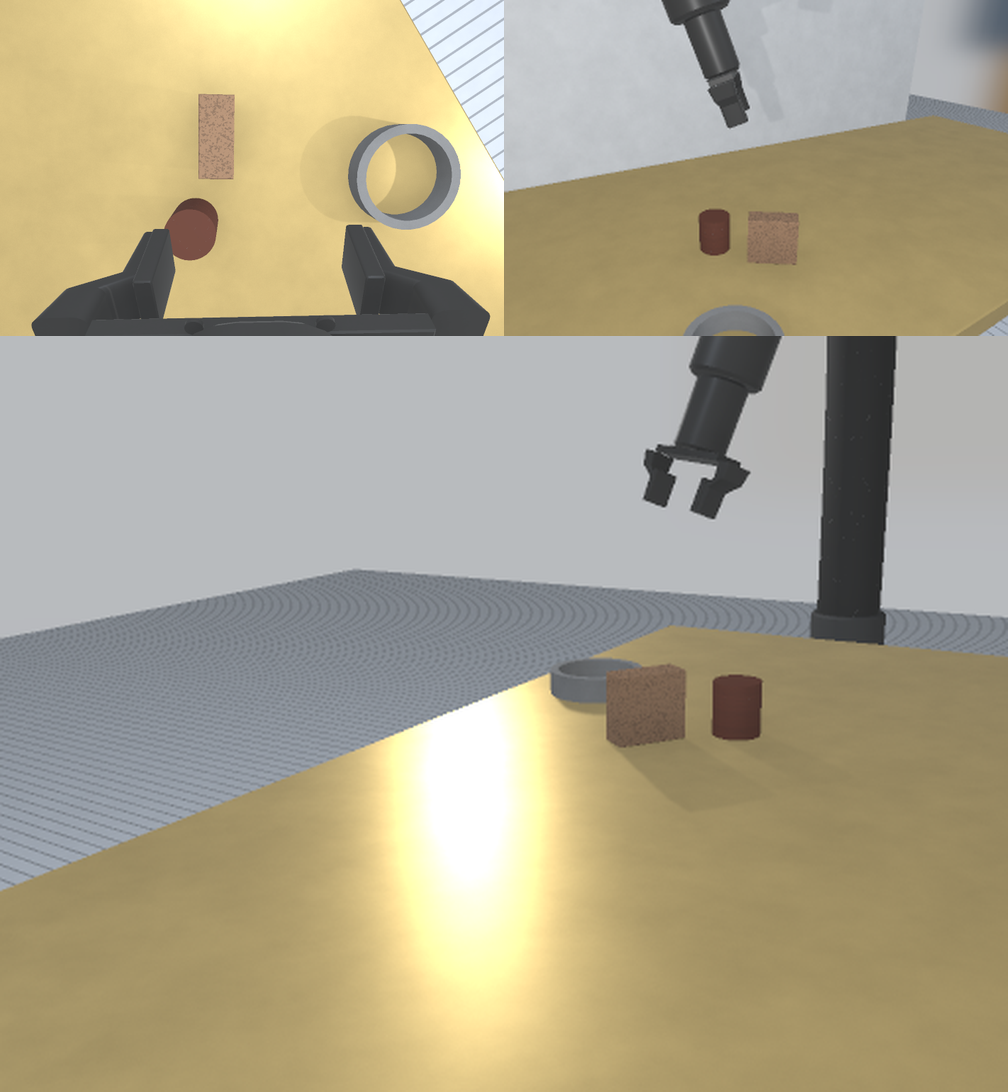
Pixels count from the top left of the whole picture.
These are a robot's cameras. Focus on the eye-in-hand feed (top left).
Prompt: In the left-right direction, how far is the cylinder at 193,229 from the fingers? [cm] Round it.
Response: 5 centimeters to the left

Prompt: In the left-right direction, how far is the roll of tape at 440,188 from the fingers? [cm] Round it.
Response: 17 centimeters to the right

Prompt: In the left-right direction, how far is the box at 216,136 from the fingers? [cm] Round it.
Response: 3 centimeters to the left

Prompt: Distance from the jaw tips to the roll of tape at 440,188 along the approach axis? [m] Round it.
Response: approximately 0.17 meters

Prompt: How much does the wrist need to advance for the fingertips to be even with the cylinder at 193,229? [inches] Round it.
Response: approximately 5 inches

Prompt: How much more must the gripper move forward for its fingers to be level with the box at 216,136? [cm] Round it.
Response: approximately 13 centimeters

